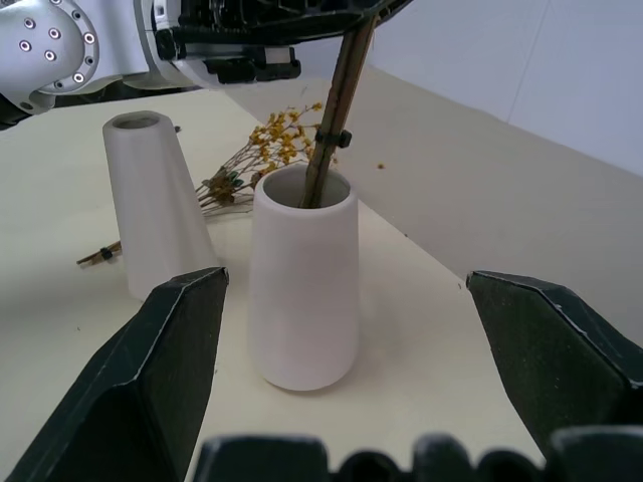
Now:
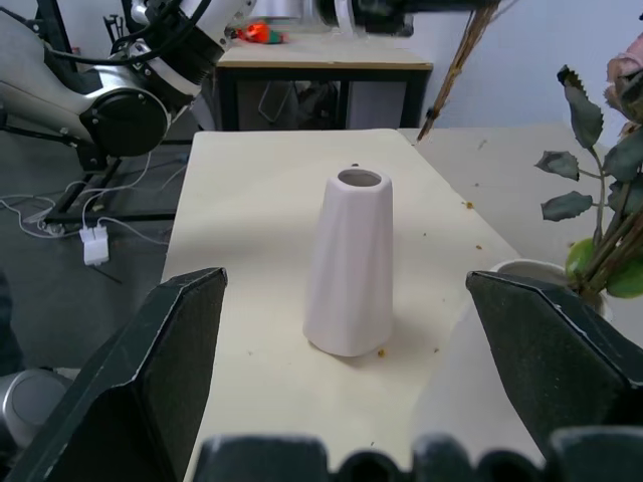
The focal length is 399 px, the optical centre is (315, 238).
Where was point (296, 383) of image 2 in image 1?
hidden
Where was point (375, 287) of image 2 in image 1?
[186, 229]
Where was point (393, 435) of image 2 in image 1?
[232, 360]
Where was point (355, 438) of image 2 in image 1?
hidden
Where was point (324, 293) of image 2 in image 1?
[136, 247]
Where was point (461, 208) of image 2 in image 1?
hidden
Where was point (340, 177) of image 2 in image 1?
[119, 125]
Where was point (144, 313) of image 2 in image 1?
on the gripper
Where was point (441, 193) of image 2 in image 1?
hidden
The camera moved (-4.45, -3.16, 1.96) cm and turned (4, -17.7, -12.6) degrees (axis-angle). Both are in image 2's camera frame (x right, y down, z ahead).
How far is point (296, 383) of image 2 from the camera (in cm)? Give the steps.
Same point in image 1: hidden, so can't triangulate
Estimated depth ≈ 29.9 cm
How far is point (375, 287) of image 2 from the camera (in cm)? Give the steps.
Same point in image 1: (186, 229)
Lens distortion: small
With the camera's turn undone = (186, 229) rotated by (-4, 17.7, 12.6) degrees = (314, 243)
Shift in x = 314 − 375 = -61 px
Pixels from centre = 314 − 315 = -1 px
Depth = (focal length × move right − pixels from centre × move ahead) / shift = (399 × (-4.45) − (-1) × 1.96) / (-61) = (-1775.55 − (-1.96)) / (-61) = -1773.59 / (-61) = 29.1 cm
